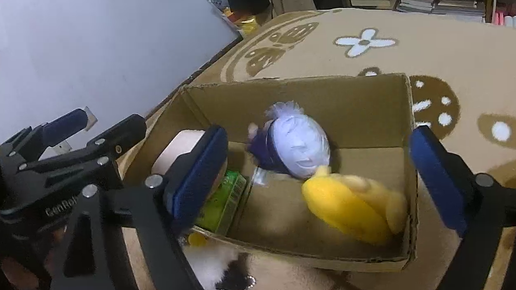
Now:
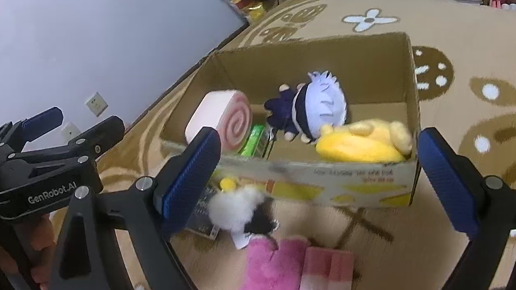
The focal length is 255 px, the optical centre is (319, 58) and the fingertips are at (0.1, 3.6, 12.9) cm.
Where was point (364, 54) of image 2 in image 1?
[356, 95]
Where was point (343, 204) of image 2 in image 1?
[326, 268]
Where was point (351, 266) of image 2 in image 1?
out of view
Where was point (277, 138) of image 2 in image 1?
[255, 183]
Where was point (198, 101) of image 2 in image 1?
[168, 141]
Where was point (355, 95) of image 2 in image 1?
[346, 139]
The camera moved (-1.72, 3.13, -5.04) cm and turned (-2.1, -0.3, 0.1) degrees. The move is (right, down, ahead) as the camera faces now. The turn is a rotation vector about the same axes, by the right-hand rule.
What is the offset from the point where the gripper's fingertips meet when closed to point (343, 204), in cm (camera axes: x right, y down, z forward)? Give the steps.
In image 1: (326, 268)
Lens distortion: too large to triangulate
Depth: about 22.2 cm
Right of the camera: about 2.5 cm
Down from the camera: about 14.4 cm
From the fingertips = (right, down, depth) - fingertips = (2.5, 14.4, 22.2) - (0.1, 3.6, 12.9) = (2.4, 10.8, 9.3) cm
Between the fingers? no
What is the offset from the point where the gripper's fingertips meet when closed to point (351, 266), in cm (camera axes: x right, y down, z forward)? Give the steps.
In image 1: out of view, so can't triangulate
Depth: about 17.0 cm
Right of the camera: about 2.9 cm
Down from the camera: about 18.5 cm
From the fingertips = (right, down, depth) - fingertips = (2.9, 18.5, 17.0) - (0.1, 3.6, 12.9) = (2.8, 14.9, 4.1) cm
Between the fingers? no
